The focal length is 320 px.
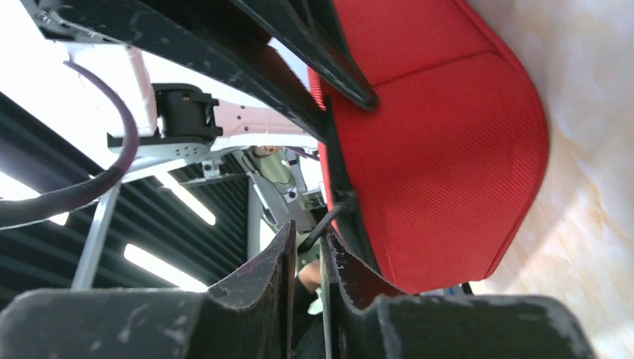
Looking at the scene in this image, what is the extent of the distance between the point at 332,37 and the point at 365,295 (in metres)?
0.12

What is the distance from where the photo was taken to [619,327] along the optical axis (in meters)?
0.12

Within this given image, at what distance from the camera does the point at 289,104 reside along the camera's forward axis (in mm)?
143

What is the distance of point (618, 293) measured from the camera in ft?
0.38

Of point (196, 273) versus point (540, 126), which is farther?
point (196, 273)

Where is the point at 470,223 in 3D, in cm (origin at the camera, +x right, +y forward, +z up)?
(7.5, 15.7, -2.0)

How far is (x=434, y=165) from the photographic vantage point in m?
0.14

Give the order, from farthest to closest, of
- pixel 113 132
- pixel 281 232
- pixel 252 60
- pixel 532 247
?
pixel 113 132
pixel 532 247
pixel 252 60
pixel 281 232

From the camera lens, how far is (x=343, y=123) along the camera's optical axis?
14.5 cm

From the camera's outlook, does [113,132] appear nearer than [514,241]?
No

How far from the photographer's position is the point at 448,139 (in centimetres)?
13.6

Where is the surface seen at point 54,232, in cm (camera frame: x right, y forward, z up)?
(-172.4, 209.2, -33.5)

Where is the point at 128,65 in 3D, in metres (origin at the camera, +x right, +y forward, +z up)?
(-0.165, 0.281, 0.102)

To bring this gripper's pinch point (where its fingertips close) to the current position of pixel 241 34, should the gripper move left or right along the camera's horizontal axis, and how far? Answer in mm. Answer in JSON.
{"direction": "left", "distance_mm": 33}

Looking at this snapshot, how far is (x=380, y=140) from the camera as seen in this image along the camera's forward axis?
0.14 metres

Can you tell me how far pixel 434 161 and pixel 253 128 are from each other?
38.2 cm

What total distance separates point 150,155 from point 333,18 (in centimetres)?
36.0

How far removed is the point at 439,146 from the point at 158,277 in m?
3.27

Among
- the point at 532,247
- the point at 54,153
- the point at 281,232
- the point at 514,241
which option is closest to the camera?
the point at 281,232

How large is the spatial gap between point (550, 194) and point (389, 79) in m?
0.09

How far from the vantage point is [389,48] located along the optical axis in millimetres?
152

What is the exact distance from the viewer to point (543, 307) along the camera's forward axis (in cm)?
3.4

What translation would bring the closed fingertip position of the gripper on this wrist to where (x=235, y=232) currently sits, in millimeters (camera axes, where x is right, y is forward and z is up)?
(-955, 3659, -573)

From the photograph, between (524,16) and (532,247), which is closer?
(524,16)

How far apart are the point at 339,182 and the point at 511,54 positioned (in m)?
0.09

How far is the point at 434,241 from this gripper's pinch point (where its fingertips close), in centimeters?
6.6

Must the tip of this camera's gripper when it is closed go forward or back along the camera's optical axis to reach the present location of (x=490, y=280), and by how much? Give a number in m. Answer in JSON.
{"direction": "forward", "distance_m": 0.115}
